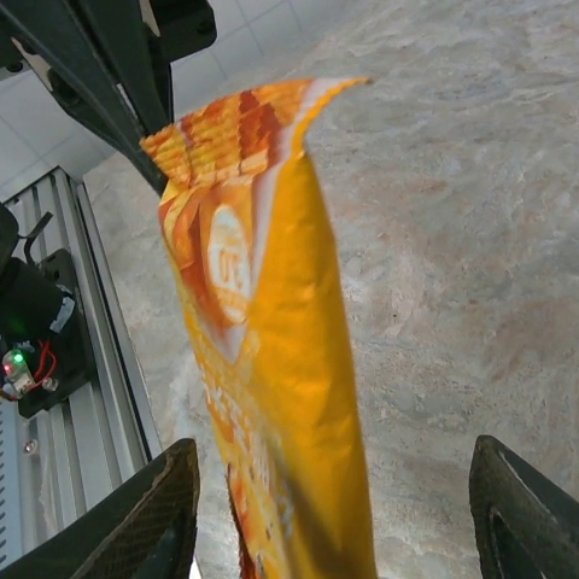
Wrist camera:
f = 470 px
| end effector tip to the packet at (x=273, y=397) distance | 1.1 in |
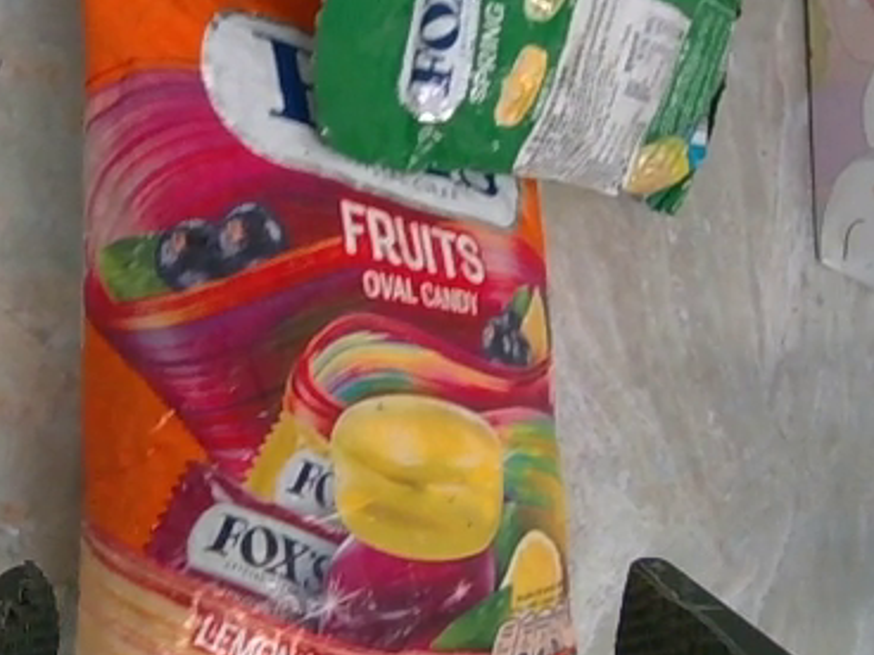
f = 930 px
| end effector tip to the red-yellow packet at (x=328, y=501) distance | 2.5 in |
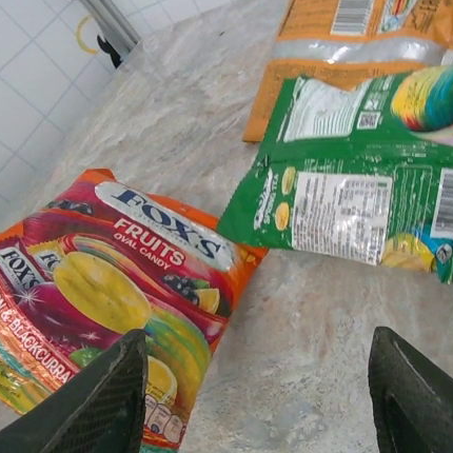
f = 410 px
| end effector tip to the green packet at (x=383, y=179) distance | 6.2 in |
